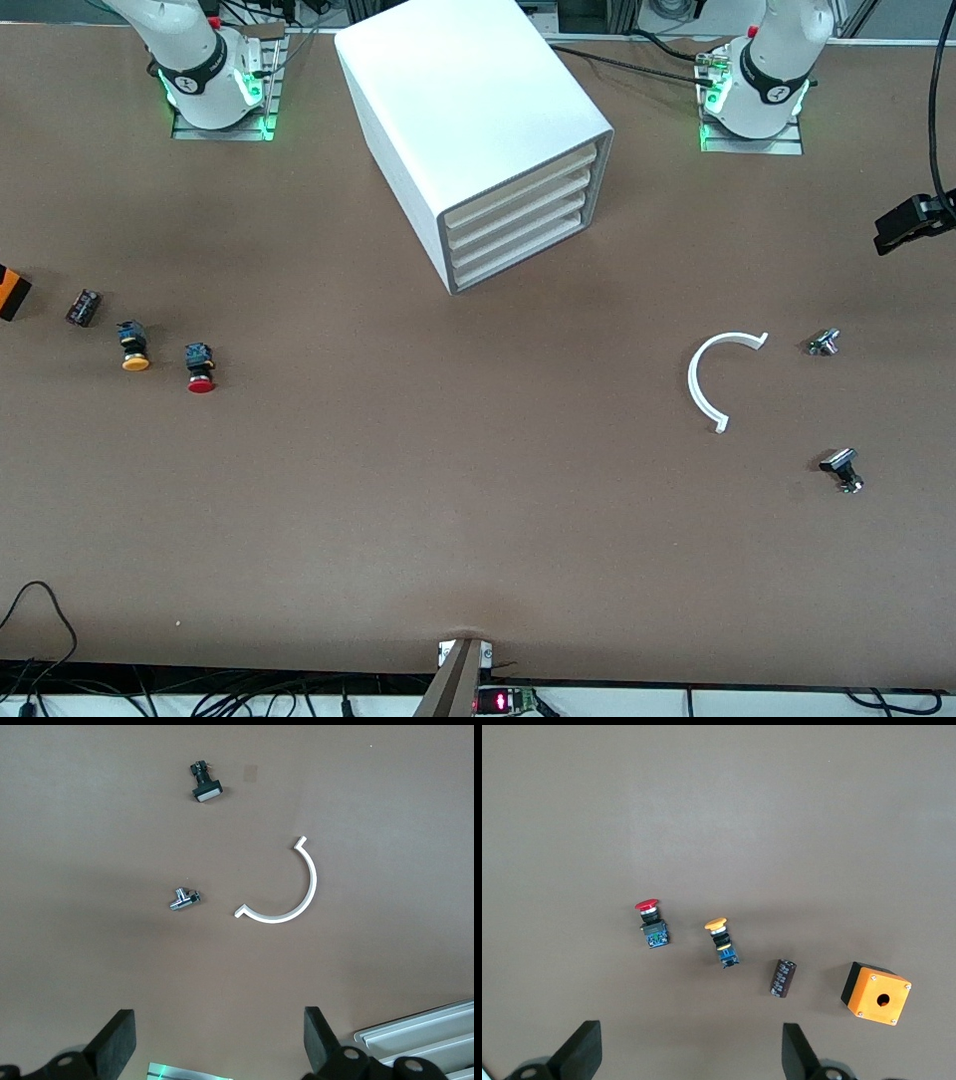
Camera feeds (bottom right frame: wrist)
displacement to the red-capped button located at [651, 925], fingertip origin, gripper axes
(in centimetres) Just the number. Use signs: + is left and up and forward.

+9.1, +0.7, +35.1

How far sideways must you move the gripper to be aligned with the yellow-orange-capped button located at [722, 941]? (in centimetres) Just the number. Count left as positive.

-2.6

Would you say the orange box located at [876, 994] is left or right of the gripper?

right

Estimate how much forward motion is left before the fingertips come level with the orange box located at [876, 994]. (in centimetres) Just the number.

31.8

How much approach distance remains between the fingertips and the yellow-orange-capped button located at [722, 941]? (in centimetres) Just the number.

35.0

